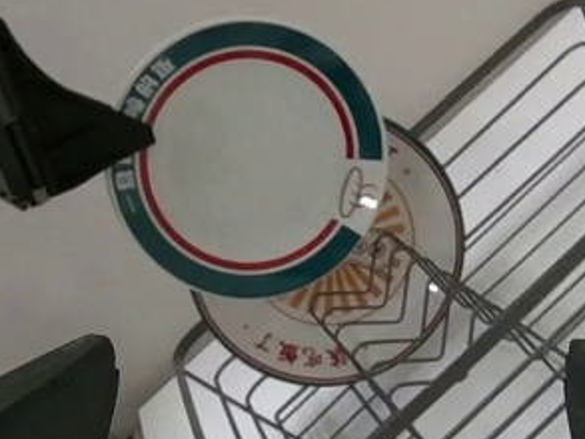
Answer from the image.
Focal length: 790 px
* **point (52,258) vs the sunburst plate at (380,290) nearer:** sunburst plate at (380,290)
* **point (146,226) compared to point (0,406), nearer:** point (0,406)
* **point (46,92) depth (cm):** 43.8
